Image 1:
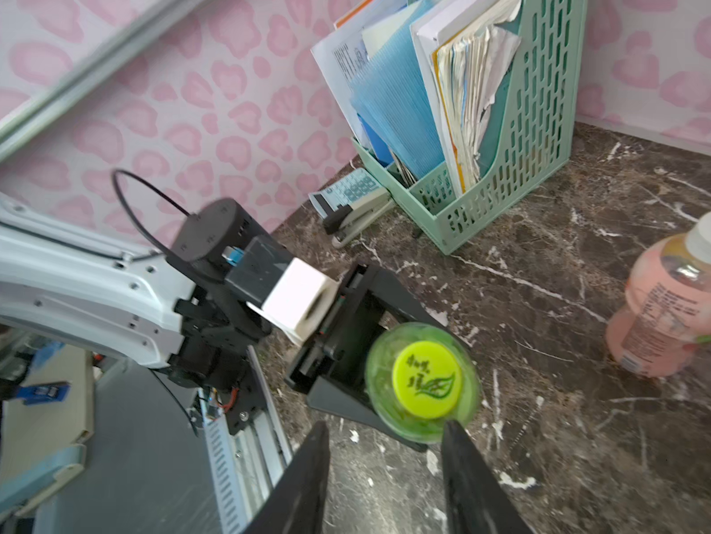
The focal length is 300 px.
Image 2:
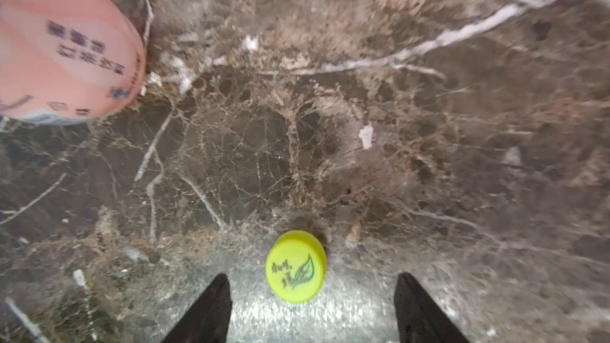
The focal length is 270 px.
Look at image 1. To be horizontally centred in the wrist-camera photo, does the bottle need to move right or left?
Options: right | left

left

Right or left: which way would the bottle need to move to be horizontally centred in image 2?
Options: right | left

right

